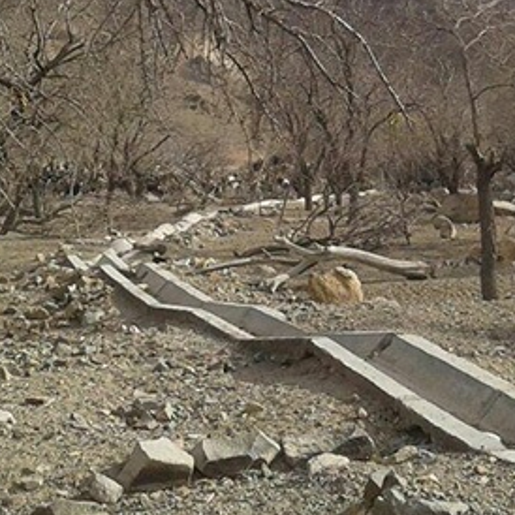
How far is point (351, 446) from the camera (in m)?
7.43
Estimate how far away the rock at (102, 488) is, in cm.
664.8
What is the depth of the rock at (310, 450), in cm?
735.2
